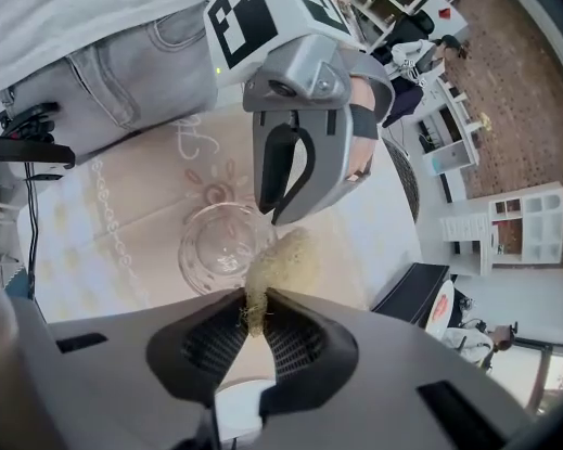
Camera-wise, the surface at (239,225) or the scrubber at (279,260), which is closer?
scrubber at (279,260)
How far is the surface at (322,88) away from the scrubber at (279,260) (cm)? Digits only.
11.7
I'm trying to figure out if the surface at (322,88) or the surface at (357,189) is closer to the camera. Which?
surface at (322,88)
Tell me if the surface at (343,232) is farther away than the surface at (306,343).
yes
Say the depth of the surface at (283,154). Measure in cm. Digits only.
14.2
